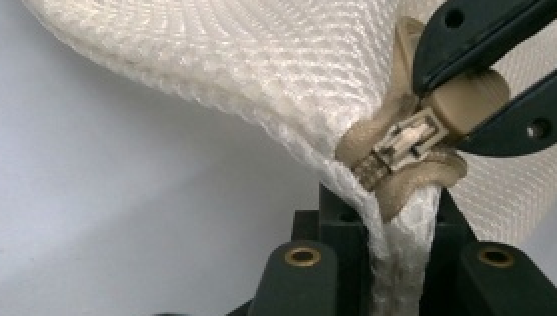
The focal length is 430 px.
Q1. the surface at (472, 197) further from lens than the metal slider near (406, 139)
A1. yes

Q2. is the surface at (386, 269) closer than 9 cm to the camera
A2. yes

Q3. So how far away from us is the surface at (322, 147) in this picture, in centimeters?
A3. 6.4 cm

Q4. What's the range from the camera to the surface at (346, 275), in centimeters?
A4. 6.6 cm

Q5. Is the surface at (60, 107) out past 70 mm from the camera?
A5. yes

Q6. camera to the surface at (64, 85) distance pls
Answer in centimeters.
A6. 11.7 cm

